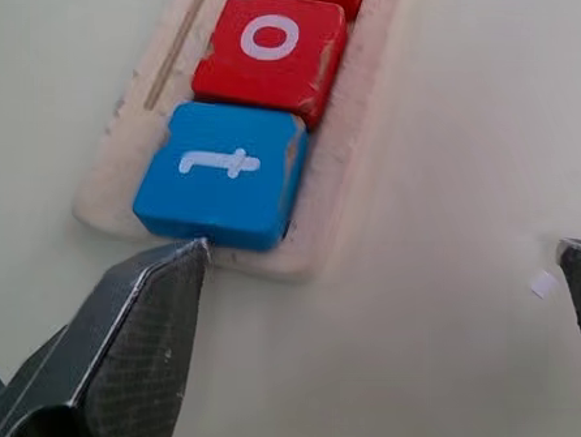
> How much distance separates the camera from point (38, 167)?
Options: 7 centimetres | 13 centimetres | 2 centimetres | 4 centimetres
13 centimetres
> Point (87, 105) — depth?
Options: 14 centimetres | 6 centimetres | 30 centimetres
14 centimetres
> What is the depth value of point (321, 68)?
Options: 12 centimetres | 18 centimetres
12 centimetres
> Farther one, point (136, 265) or point (500, 325)?
Options: point (136, 265) | point (500, 325)
point (500, 325)
> From the camera's point of view, is point (353, 150) more than 30 centimetres away?
Options: Yes | No
No
> What's the distance to point (348, 197) from the camera position?
Options: 34 centimetres | 17 centimetres | 24 centimetres | 12 centimetres
12 centimetres
> Please compute the straight-line distance between point (321, 68) and point (353, 150).
Options: 4 centimetres | 6 centimetres | 2 centimetres
2 centimetres
